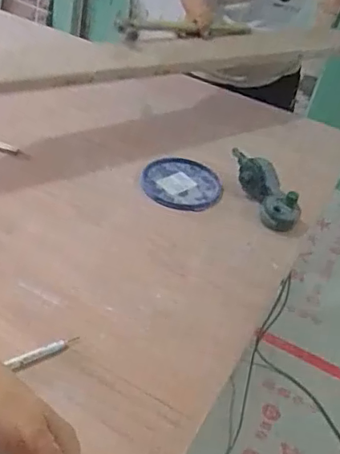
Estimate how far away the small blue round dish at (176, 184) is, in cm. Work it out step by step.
Edge pixels: (140, 177), (222, 192)
Actual size across the line of sight: about 17.1 cm
Size in the image = sqrt((222 - 140)^2 + (192 - 177)^2) = 83 px
Focal length: about 540 px
Distance = focal length * actual size / size in the image = 540 * 17.1 / 83 = 111.3 cm
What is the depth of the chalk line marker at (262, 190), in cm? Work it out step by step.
Edge pixels: (235, 148), (286, 232)
Actual size across the line of sight: about 19.9 cm
Size in the image = sqrt((286 - 235)^2 + (232 - 148)^2) = 98 px
Distance = focal length * actual size / size in the image = 540 * 19.9 / 98 = 109.7 cm
